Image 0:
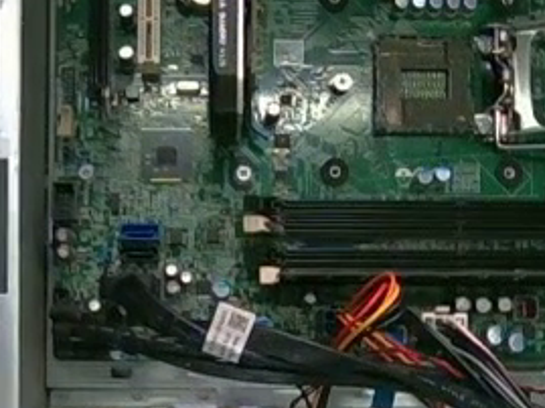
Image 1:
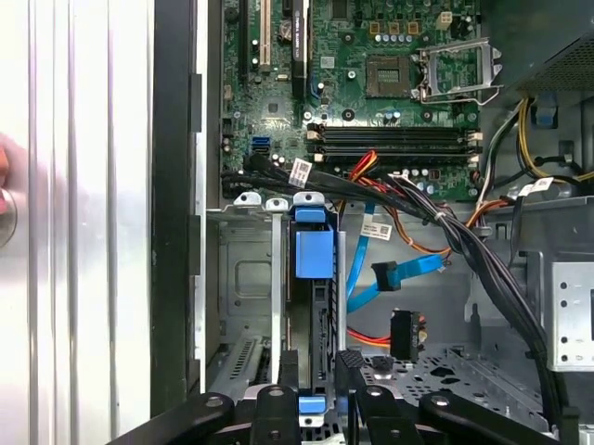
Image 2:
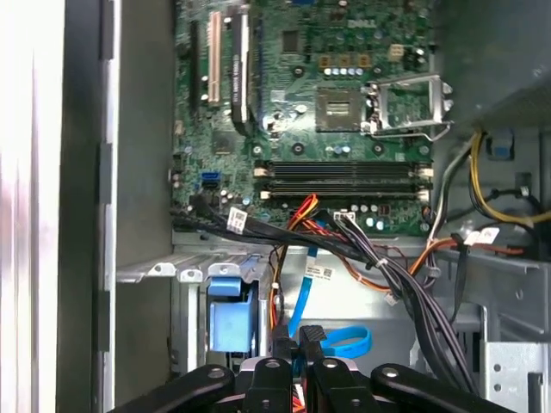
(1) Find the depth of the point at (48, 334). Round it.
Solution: 35 cm
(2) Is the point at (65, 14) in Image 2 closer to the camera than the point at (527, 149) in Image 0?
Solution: Yes
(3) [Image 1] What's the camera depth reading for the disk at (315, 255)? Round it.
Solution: 21 cm
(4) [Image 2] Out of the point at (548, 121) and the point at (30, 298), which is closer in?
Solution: The point at (548, 121)
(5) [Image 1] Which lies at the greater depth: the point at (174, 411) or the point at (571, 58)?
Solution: The point at (571, 58)
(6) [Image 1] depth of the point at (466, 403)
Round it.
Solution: 11 cm
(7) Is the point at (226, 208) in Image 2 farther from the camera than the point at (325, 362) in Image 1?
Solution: Yes
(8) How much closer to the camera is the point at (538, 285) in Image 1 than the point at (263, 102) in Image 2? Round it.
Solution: 7 cm
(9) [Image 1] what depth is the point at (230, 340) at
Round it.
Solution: 35 cm
